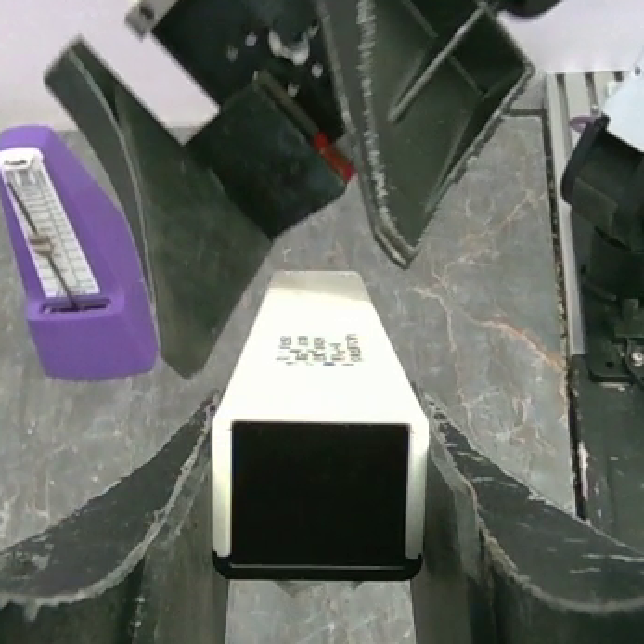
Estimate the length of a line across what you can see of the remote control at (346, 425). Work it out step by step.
Real size: about 2.9 cm
Edge pixels: (214, 425), (427, 425)
Size in pixels = 427 - 214 = 213 px
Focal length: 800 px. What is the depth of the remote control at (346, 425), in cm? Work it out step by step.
Depth = focal length * real size / size in pixels = 800 * 2.9 / 213 = 10.9 cm
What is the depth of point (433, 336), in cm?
64.5
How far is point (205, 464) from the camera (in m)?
0.106
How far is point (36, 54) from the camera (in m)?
0.920
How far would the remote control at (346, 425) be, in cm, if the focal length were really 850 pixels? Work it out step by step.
Depth = focal length * real size / size in pixels = 850 * 2.9 / 213 = 11.6 cm
